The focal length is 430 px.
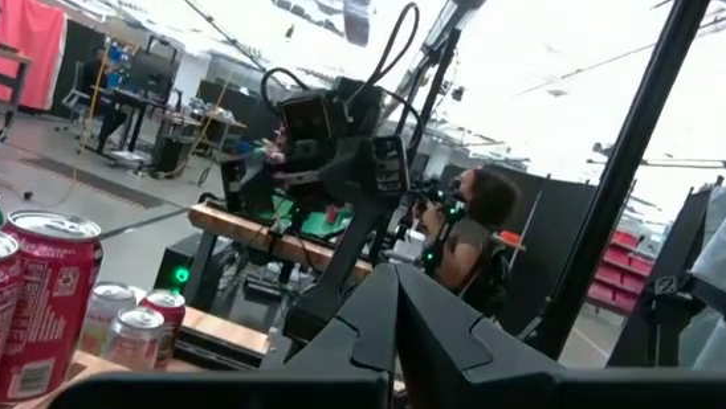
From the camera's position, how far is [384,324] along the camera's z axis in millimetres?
72

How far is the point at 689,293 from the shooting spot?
0.719m

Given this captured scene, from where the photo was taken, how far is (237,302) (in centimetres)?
262.2

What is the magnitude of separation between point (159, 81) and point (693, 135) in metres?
5.493

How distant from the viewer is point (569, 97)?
459.5 centimetres

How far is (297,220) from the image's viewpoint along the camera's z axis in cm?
184.7

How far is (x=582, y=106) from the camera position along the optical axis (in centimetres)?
451.4

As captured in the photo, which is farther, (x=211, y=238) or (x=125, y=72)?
(x=125, y=72)

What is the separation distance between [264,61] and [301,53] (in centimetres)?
45.8

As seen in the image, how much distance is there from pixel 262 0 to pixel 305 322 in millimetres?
4975

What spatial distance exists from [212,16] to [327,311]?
5.130m

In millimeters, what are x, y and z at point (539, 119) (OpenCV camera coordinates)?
(1943, -931, 4740)

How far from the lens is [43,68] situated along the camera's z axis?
460.4 cm

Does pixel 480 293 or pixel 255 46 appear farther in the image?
pixel 255 46

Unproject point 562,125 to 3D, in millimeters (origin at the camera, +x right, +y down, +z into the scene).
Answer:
(2140, -852, 4628)

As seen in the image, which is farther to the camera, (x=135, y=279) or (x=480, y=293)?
(x=135, y=279)

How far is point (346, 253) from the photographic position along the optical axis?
28.56 inches
